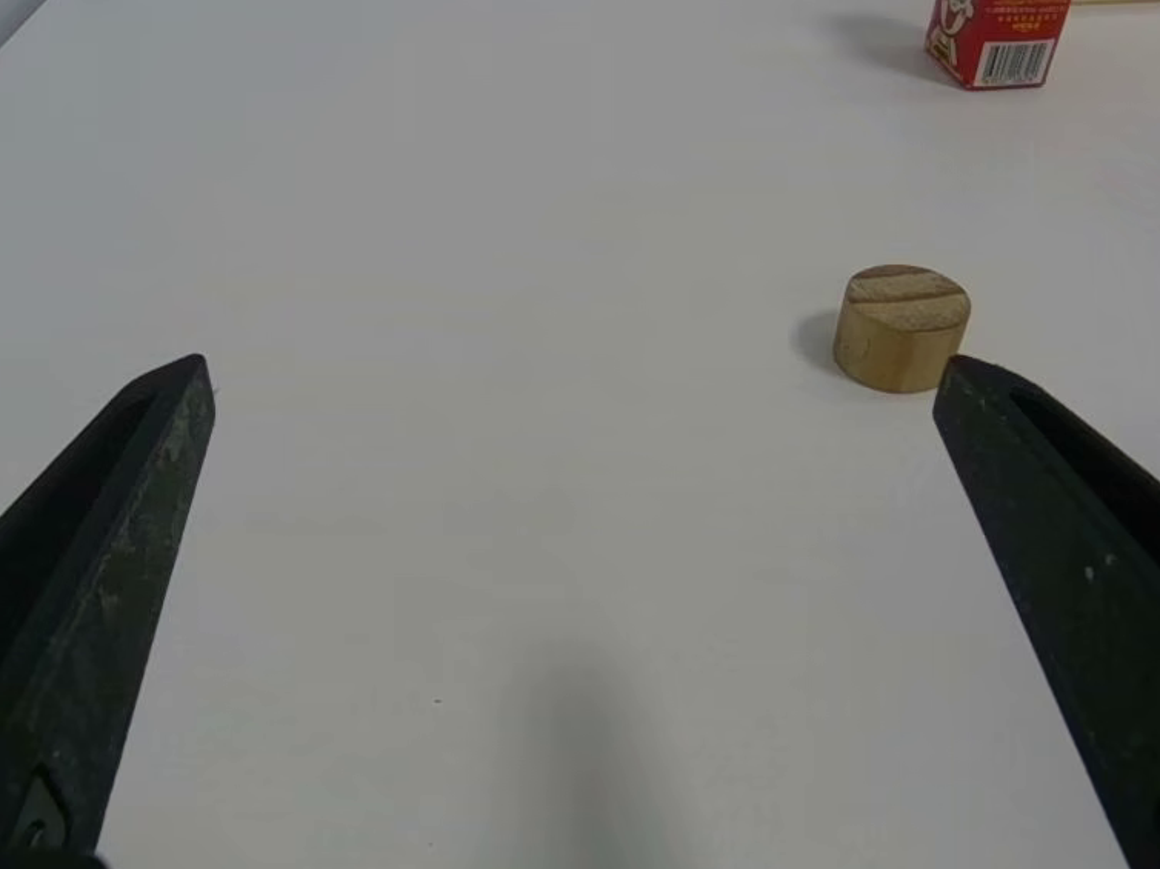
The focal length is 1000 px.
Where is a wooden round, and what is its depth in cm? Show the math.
Position in the image: (902, 328)
Edge pixels: (885, 390), (916, 267)
Span in the image = √((916 - 885)² + (390 - 267)²) = 127 px
Real span ≈ 3.5 cm
Distance = focal length × real span / span in the image = 1000 × 3.5 / 127 = 27.6 cm
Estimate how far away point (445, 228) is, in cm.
33.6
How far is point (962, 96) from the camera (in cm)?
39.2
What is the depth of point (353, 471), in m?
0.251
